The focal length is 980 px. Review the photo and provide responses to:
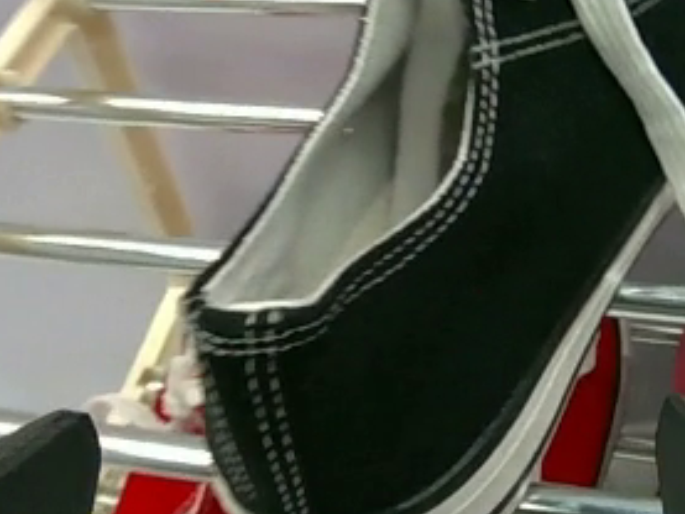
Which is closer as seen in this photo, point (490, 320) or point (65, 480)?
point (65, 480)

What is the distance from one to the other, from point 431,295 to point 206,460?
0.08 metres

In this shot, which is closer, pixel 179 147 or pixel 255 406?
pixel 255 406

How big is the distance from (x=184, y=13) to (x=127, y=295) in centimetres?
18.4

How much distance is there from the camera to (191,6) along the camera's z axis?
1.111 ft

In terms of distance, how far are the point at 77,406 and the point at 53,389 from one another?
0.74 inches

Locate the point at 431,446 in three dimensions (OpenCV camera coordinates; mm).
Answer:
(15, 31, 160)

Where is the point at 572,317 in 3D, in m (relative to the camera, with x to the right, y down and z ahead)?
(0.042, 0.011, 0.177)

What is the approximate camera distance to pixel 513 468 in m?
0.17

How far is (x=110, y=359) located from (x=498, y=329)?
0.42 metres

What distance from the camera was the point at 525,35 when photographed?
0.592 feet

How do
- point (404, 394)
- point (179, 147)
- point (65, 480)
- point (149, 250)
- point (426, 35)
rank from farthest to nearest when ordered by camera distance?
point (179, 147)
point (149, 250)
point (426, 35)
point (404, 394)
point (65, 480)

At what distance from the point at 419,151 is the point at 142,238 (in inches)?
3.87

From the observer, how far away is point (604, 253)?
182 millimetres

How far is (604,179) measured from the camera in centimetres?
18.1

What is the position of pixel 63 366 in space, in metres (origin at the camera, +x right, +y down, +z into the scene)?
(-0.157, 0.063, 0.562)

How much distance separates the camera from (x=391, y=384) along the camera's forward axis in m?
0.16

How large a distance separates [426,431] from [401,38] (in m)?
0.08

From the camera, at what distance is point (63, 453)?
0.445 feet

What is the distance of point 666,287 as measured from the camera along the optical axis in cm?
22.4

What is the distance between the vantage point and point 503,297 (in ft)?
0.55

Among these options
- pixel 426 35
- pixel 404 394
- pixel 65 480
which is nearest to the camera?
pixel 65 480

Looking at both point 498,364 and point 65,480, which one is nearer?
point 65,480
